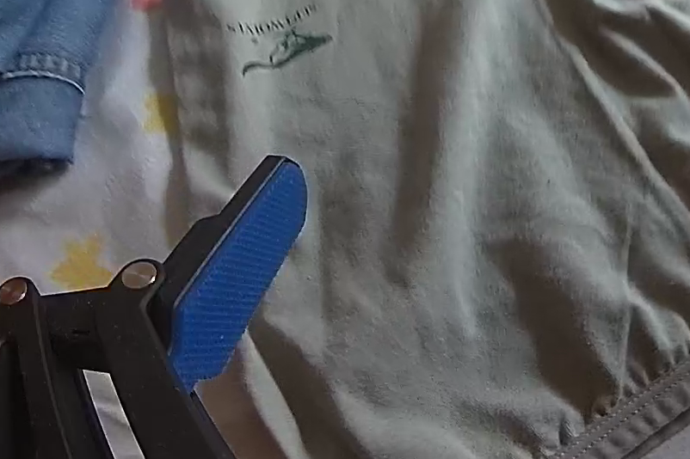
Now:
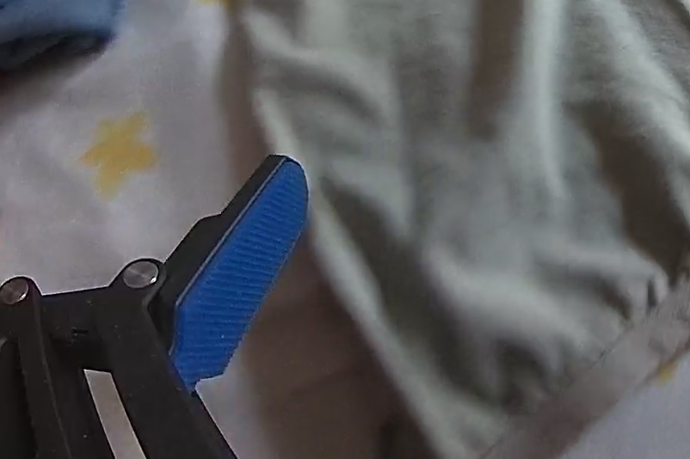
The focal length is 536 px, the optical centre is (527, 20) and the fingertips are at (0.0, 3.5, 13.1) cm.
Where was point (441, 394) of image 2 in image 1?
out of view
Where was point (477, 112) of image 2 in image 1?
[393, 256]
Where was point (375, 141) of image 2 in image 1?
[296, 282]
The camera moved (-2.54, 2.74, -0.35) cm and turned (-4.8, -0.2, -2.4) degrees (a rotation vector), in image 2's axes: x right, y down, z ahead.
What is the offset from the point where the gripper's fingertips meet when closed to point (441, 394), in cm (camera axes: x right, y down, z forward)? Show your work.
Same point in image 1: out of view, so can't triangulate
Estimated depth ≈ 9.3 cm
Right of the camera ≈ -1.9 cm
Down from the camera ≈ 8.1 cm
Offset = (right, down, depth) − fingertips = (-1.9, 8.1, 9.3) − (0.0, 3.5, 13.1) = (-1.9, 4.6, -3.8) cm
Is that point where the fingertips would close? no
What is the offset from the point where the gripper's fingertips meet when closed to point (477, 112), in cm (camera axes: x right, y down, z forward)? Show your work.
Same point in image 1: (393, 256)
Lens distortion: too large to triangulate
Estimated depth ≈ 14.5 cm
Right of the camera = (x − centre x) × depth / focal length = (477 − 527) × 14.5 / 536 = -1.4 cm
Down from the camera = (y − centre y) × depth / focal length = (112 − 20) × 14.5 / 536 = 2.5 cm
Offset = (right, down, depth) − fingertips = (-1.4, 2.5, 14.5) − (0.0, 3.5, 13.1) = (-1.4, -1.0, 1.4) cm
Is that point where the fingertips would close? no
